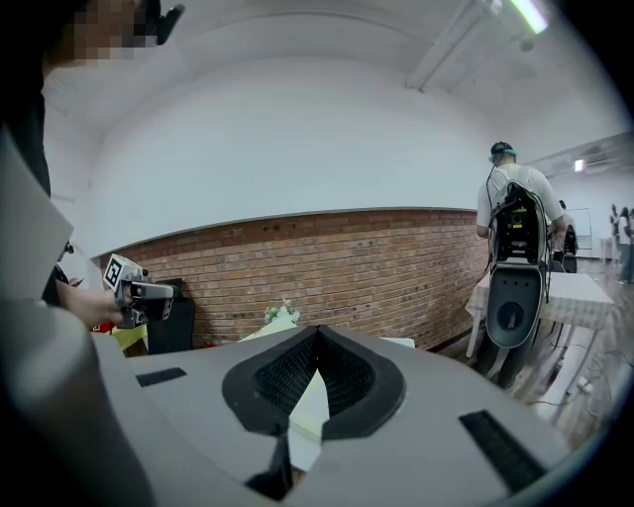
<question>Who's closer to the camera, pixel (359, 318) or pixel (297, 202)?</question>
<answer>pixel (297, 202)</answer>
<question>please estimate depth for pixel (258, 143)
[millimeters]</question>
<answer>804</answer>
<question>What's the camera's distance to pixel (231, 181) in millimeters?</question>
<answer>801</answer>
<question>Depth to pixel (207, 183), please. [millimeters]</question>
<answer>782</answer>
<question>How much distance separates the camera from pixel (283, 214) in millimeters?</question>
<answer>849</answer>
